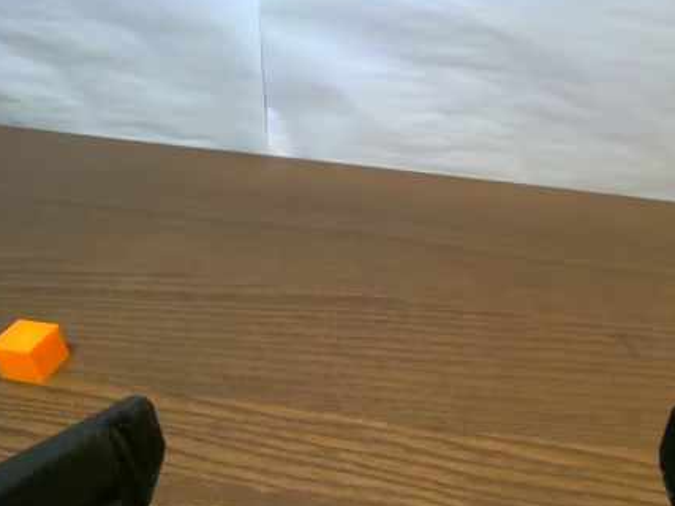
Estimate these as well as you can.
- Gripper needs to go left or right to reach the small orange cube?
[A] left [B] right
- A
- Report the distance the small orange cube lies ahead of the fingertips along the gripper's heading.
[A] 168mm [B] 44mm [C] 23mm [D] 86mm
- A
